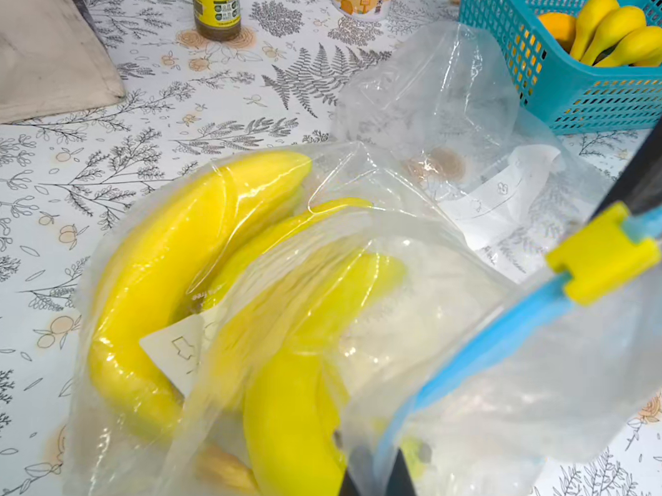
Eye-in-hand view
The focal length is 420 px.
The left/right gap between the gripper fingers and the banana located at (219,211) measures 7.5 cm left.
To be level with the banana located at (219,211), the gripper must still advance 13.0 cm.
